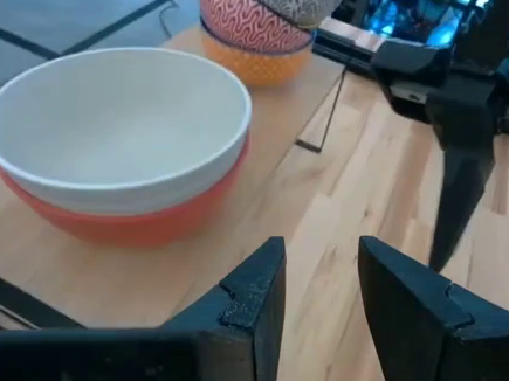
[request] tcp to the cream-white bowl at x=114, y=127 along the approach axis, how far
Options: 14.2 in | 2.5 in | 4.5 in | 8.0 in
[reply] 8.0 in
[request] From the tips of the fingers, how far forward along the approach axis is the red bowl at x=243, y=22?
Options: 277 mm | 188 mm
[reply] 277 mm
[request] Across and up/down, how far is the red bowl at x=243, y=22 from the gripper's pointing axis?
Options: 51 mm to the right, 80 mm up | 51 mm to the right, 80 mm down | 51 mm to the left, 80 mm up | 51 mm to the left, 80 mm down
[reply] 51 mm to the left, 80 mm up
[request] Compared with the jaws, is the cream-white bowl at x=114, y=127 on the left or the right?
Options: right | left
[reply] left
